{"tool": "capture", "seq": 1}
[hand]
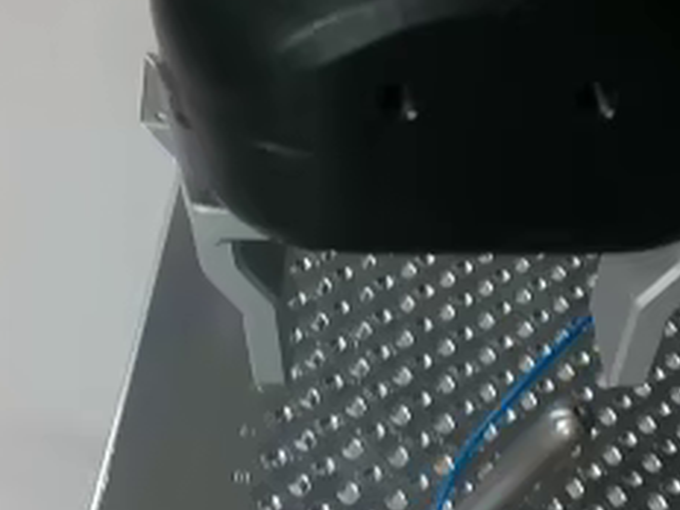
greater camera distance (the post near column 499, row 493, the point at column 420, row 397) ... The point at column 420, row 397
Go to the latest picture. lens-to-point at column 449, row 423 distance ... 38.5 centimetres
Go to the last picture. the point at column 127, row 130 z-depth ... 44.7 centimetres
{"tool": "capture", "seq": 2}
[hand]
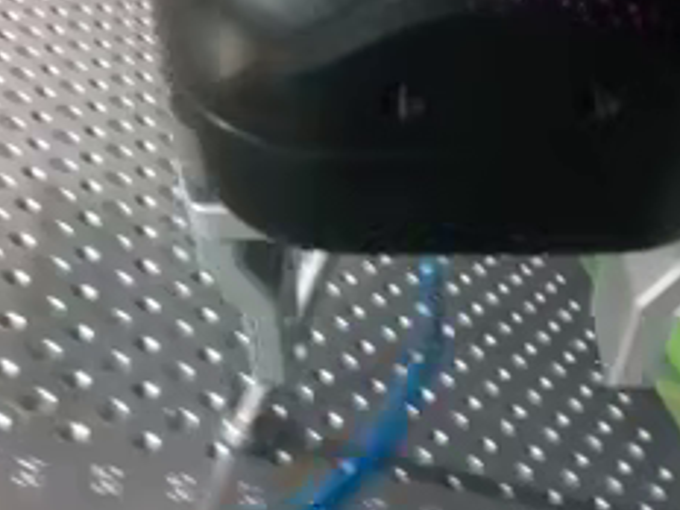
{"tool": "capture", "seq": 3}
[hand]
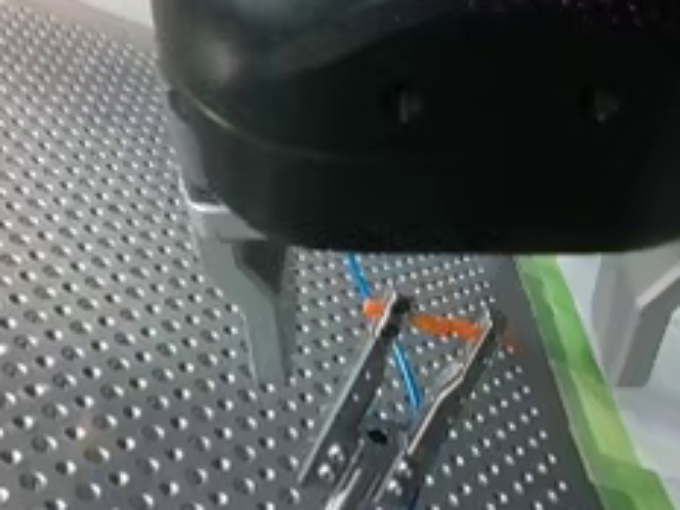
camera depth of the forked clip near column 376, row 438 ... 22.8 centimetres
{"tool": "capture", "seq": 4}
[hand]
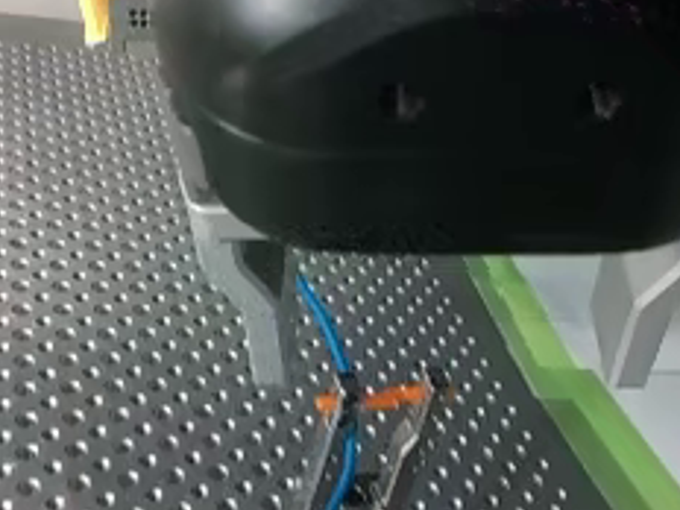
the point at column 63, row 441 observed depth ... 40.3 centimetres
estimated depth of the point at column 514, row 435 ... 47.2 centimetres
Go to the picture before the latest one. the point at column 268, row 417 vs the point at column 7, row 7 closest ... The point at column 268, row 417
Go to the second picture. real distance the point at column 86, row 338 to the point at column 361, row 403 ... 9.3 centimetres
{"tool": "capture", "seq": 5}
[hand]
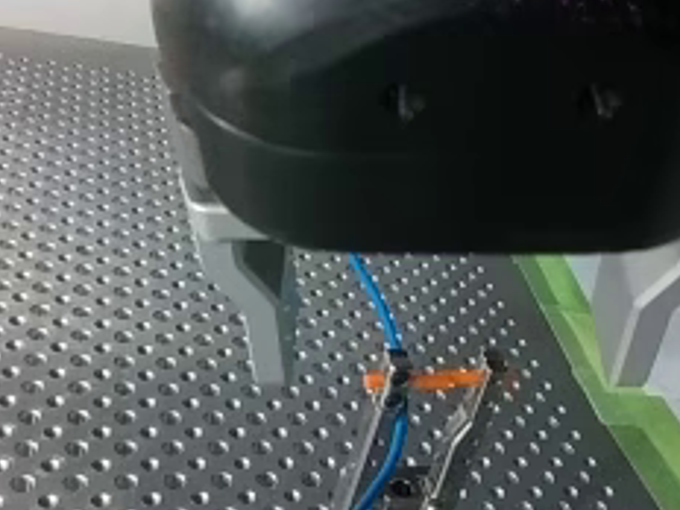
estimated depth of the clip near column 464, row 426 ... 22.0 centimetres
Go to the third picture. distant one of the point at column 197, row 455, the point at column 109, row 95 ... The point at column 109, row 95
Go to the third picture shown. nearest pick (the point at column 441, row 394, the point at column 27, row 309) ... The point at column 441, row 394
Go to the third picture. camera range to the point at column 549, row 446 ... 47.8 centimetres
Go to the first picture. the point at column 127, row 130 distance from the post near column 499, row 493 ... 29.8 centimetres
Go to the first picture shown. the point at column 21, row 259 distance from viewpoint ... 38.5 centimetres
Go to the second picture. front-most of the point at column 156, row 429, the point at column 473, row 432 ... The point at column 156, row 429
